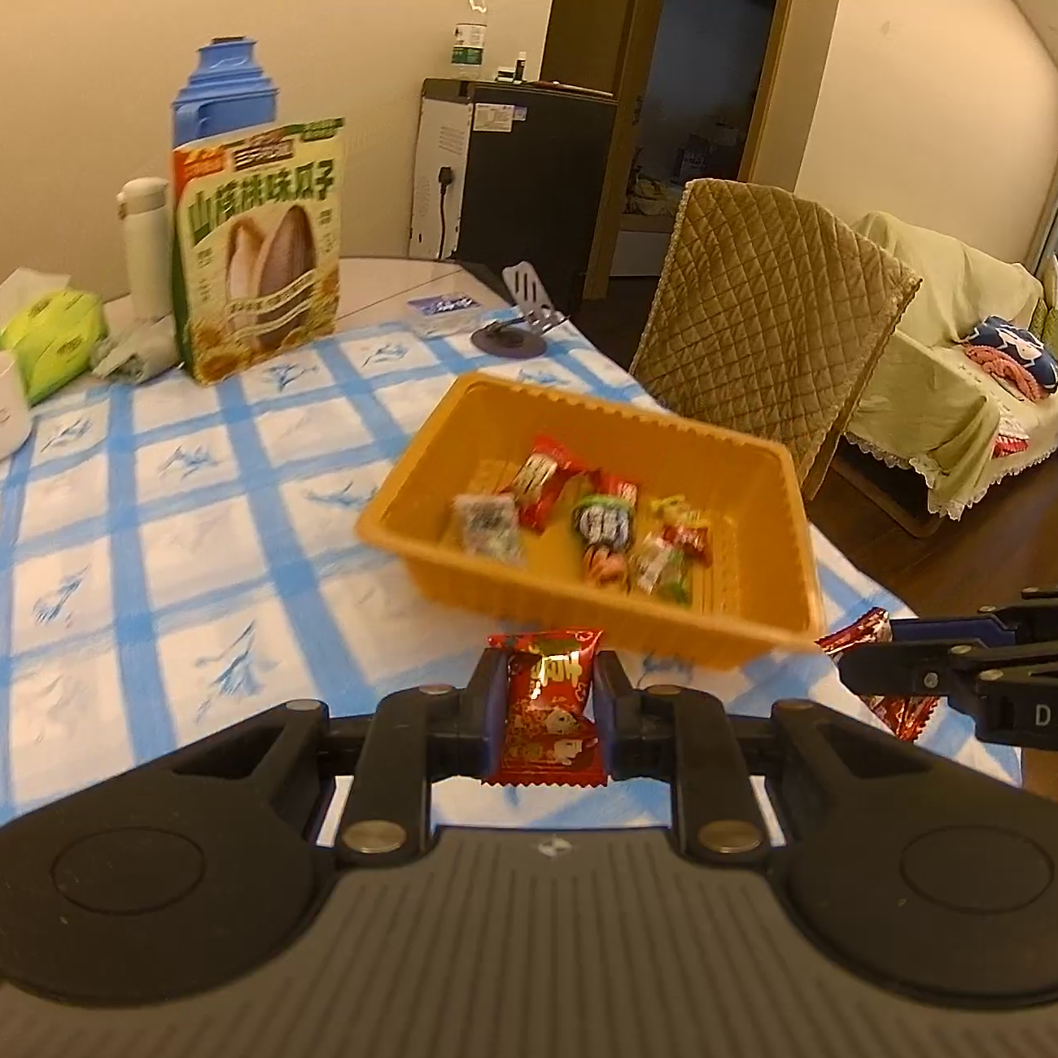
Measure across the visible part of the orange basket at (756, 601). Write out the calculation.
Physical span: about 27.1 cm
Edges: (391, 471), (815, 572)
Span in the image = sqrt((815 - 391)^2 + (572 - 471)^2) = 436 px
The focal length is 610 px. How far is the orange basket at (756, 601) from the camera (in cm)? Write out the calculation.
Distance from the camera = focal length * physical span / span in the image = 610 * 27.1 / 436 = 37.9 cm
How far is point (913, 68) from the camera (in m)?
1.495
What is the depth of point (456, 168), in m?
0.949
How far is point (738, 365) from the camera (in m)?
0.953
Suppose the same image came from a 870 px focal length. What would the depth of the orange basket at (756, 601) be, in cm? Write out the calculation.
Distance from the camera = focal length * physical span / span in the image = 870 * 27.1 / 436 = 54.1 cm
